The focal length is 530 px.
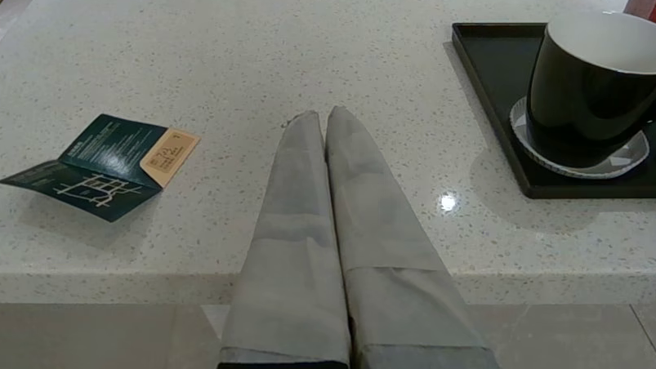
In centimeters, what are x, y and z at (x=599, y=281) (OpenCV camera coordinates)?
(18.2, 6.5, 38.0)

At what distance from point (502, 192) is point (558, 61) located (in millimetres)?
105

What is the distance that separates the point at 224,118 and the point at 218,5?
9.20 inches

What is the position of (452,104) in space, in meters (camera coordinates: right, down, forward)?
(0.116, -0.075, 0.506)

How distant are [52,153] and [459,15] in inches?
18.59

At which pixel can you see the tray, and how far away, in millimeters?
(490, 79), 528 millimeters

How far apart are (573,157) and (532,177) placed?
0.033 meters

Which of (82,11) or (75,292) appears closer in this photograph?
(75,292)

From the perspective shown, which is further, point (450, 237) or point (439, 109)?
point (439, 109)

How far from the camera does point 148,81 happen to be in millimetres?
506

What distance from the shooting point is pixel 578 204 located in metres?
0.423

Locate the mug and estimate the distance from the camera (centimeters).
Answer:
(600, 84), 37.4 centimeters

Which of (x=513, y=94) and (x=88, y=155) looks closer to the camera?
(x=88, y=155)

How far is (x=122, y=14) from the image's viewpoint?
0.605 metres

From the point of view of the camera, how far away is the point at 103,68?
518mm

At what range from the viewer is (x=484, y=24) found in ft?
1.917

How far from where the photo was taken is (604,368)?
4.076 ft

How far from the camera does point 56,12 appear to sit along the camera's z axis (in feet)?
1.962

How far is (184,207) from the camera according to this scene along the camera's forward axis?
39.2 cm
